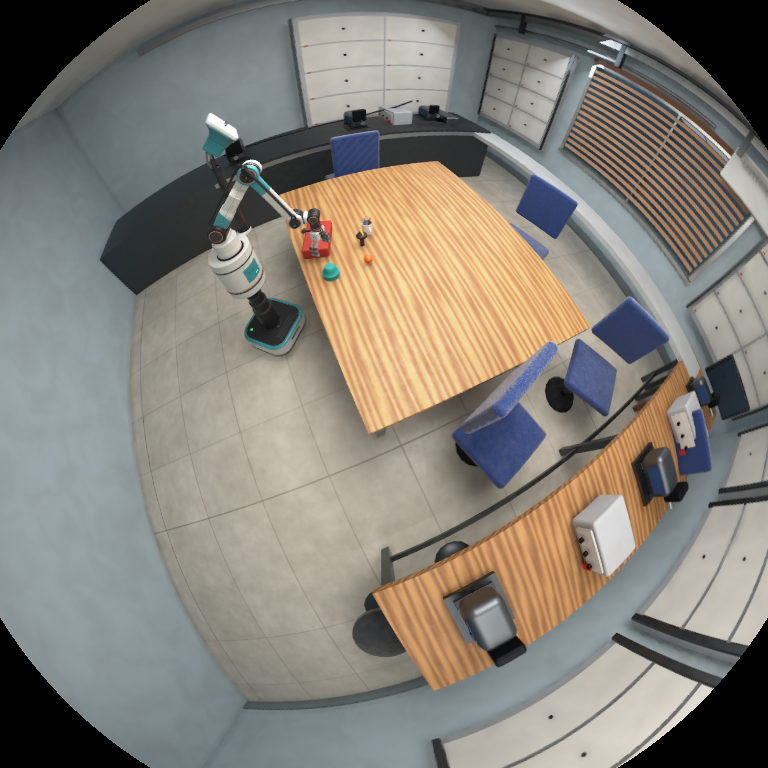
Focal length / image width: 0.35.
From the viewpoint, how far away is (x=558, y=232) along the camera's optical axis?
1834 mm

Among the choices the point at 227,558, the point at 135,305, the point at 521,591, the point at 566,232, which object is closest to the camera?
the point at 521,591

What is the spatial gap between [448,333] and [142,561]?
10.318ft

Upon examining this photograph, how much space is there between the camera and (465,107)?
2.921 metres

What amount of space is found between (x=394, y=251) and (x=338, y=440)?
143.8 centimetres

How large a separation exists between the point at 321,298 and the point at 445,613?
1.837m

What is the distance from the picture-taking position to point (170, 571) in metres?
1.574

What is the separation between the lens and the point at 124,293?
2290mm

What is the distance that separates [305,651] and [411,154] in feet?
18.277

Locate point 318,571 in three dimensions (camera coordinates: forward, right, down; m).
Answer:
(1.706, -0.507, 1.450)

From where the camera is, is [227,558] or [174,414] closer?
[227,558]

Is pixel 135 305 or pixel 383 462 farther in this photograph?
pixel 135 305

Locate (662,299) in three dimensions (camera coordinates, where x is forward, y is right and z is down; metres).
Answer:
(1.620, 2.861, -0.868)

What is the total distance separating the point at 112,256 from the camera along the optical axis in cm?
185.7

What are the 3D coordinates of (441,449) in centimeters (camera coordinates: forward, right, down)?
(202.7, 44.6, 50.8)

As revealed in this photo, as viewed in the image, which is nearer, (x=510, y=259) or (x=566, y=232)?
(x=510, y=259)

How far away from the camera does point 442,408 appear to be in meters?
2.130

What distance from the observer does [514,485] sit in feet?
6.323

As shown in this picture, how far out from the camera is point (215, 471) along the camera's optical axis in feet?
6.325

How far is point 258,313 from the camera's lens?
188.8 centimetres

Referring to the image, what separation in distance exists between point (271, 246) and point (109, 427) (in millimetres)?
2678

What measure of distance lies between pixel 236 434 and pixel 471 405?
1986mm

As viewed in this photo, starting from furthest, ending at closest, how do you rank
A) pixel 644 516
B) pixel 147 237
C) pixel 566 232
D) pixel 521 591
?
1. pixel 566 232
2. pixel 147 237
3. pixel 644 516
4. pixel 521 591
